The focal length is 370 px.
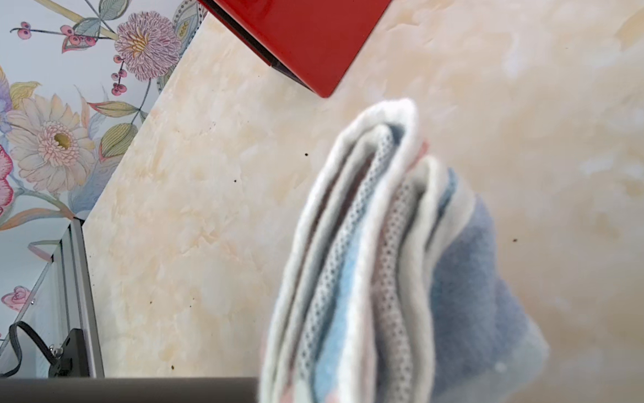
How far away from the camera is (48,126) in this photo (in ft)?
1.755

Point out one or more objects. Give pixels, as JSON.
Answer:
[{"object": "folded cloth", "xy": [374, 309]}]

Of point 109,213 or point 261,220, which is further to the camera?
point 109,213

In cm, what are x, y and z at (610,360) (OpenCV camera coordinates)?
(11.0, 5.7, 13.9)

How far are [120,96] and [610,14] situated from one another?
1.940ft

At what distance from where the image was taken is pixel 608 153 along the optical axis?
0.163 meters

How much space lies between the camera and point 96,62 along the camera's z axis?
53.2cm

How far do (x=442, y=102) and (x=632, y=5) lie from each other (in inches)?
3.60

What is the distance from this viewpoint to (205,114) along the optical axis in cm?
42.2

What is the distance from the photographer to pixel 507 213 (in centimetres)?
18.1

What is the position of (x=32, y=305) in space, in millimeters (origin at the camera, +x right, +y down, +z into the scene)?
(-476, 160, 593)

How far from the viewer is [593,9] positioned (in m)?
0.188

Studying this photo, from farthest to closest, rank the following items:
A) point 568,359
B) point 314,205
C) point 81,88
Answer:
1. point 81,88
2. point 568,359
3. point 314,205

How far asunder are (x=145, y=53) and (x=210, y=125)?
244 mm

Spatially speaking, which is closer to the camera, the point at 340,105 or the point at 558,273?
the point at 558,273

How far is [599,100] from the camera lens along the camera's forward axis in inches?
6.78

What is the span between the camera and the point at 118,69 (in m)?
0.549

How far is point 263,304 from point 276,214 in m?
0.066
